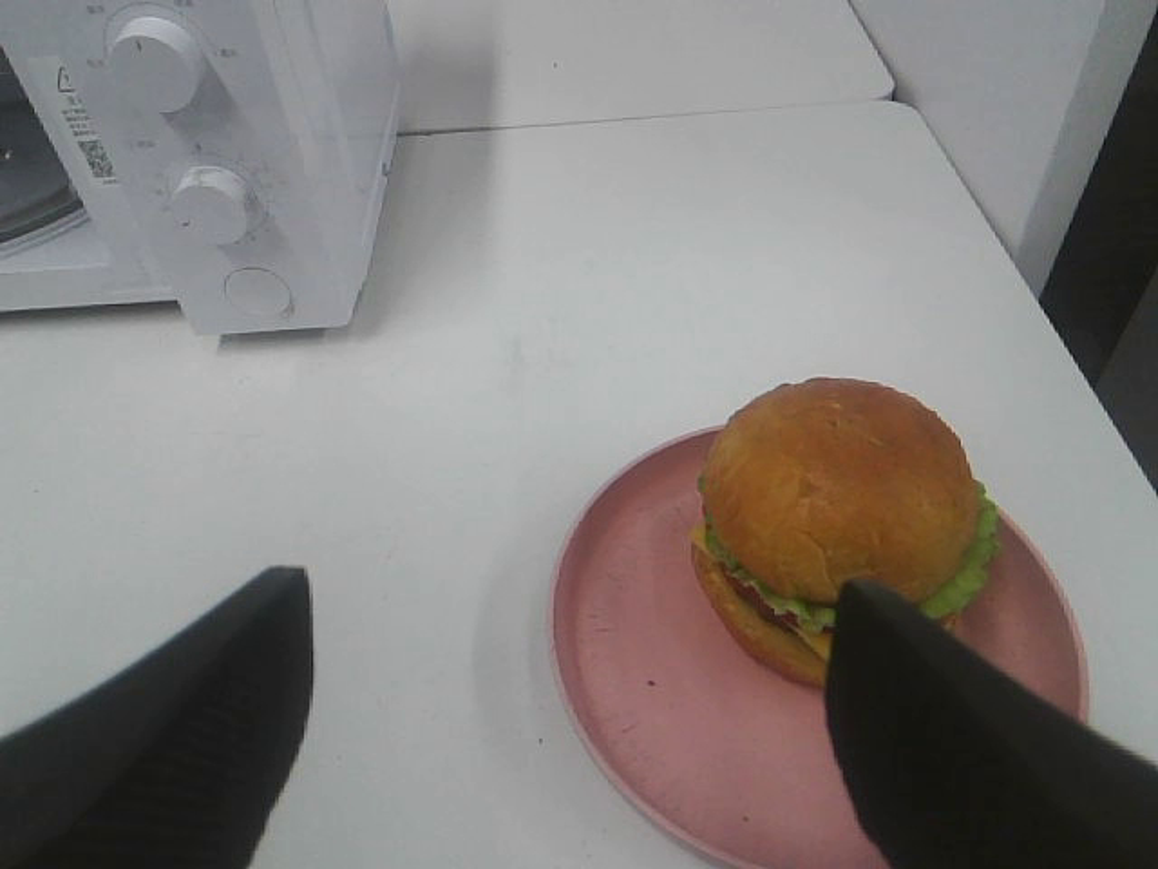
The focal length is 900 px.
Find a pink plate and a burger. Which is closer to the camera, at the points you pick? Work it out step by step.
Pink plate: pixel (670, 708), depth ≈ 36.6 cm
Burger: pixel (842, 525), depth ≈ 31.8 cm
Compare the depths: 31.8 < 36.6
Closer: burger
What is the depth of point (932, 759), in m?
0.092
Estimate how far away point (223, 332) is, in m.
0.524
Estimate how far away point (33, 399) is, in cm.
52.5
